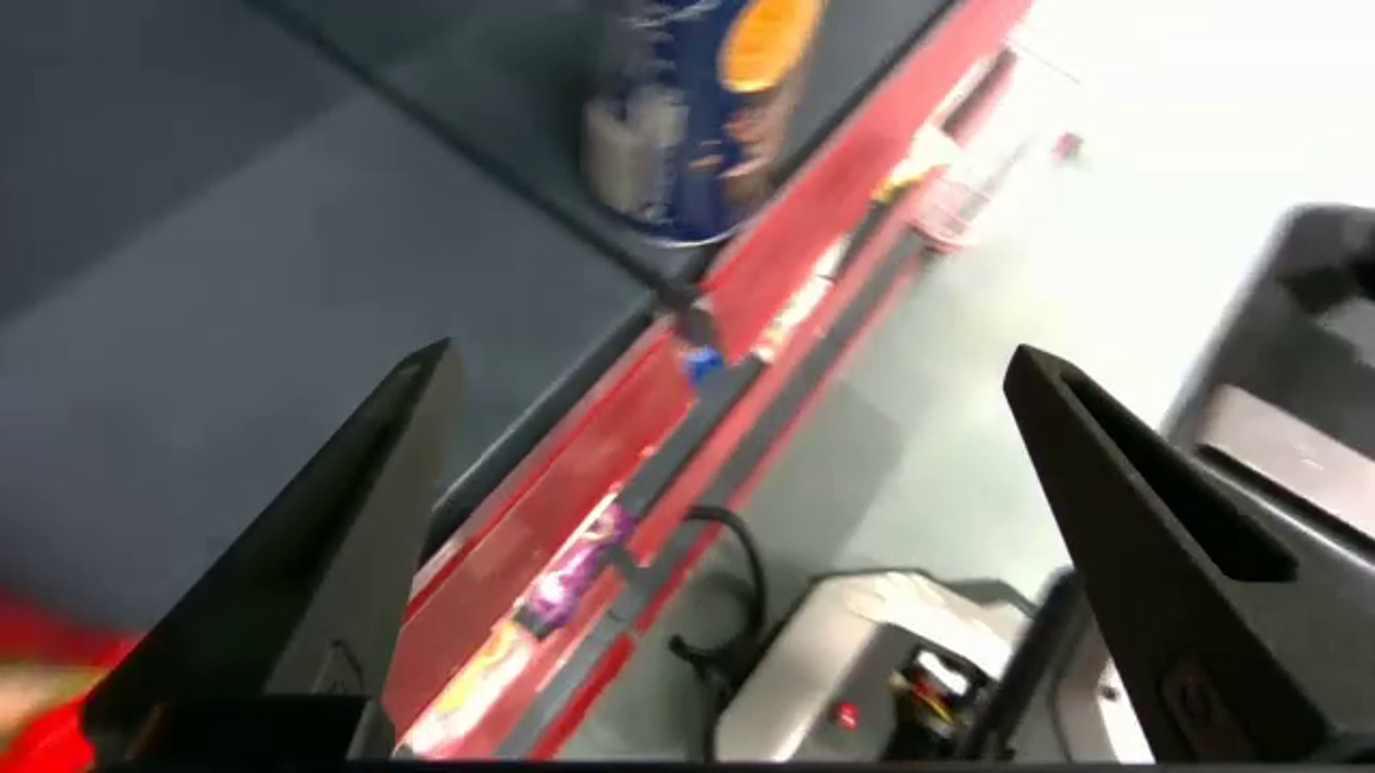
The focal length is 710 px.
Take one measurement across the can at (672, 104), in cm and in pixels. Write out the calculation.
Actual size ≈ 5.8 cm
Opposite edges: (598, 88), (784, 130)
Apparent size = sqrt((784 - 598)^2 + (130 - 88)^2) = 191 px
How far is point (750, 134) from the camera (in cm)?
20.8
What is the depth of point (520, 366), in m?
0.217
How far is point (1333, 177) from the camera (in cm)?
176.0
